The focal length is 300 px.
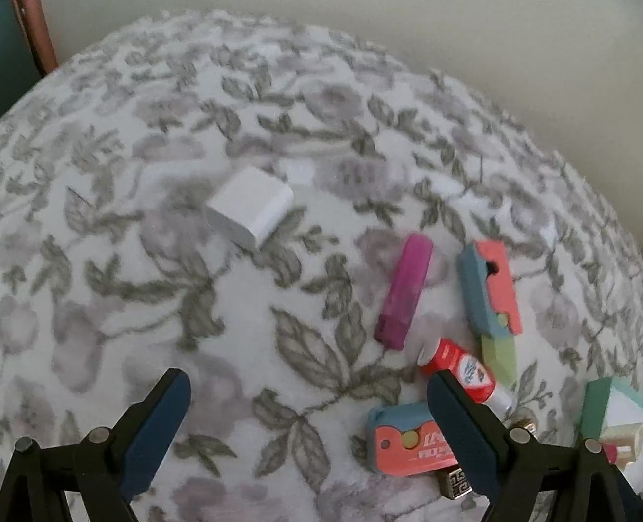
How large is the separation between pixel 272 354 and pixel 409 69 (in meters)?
0.378

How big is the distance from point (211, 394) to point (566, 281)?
1.024ft

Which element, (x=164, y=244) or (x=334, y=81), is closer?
(x=164, y=244)

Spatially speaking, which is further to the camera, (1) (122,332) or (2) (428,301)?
(2) (428,301)

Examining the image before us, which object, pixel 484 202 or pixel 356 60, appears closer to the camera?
pixel 484 202

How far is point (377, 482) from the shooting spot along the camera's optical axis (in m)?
0.137

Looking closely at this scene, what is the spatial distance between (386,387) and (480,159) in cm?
23.9

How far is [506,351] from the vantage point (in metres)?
0.169

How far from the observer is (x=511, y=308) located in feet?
0.579

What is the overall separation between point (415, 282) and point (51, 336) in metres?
0.251

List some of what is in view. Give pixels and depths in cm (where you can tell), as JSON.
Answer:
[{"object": "red tube", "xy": [463, 376]}, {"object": "purple stick", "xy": [404, 291], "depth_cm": 18.1}, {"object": "white block", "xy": [250, 208], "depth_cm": 17.1}]

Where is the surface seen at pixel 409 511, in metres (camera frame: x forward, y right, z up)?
(0.129, 0.056, -0.149)

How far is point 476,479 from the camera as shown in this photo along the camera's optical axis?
61mm

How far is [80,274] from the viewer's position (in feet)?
0.529

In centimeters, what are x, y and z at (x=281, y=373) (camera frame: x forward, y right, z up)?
(15.8, -2.2, -6.2)

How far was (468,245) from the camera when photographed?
0.197 meters

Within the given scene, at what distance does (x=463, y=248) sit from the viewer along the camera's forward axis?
0.698 feet

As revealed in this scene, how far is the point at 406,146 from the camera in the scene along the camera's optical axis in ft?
0.824
